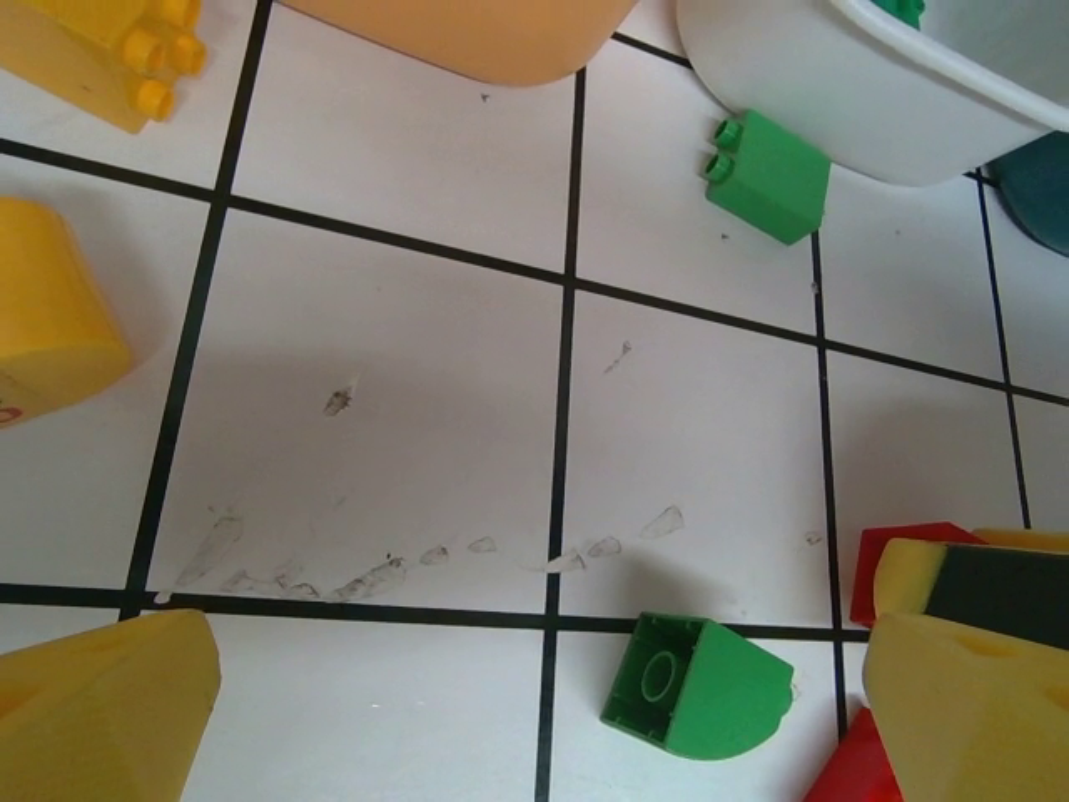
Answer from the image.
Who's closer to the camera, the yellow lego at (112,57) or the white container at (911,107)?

The yellow lego

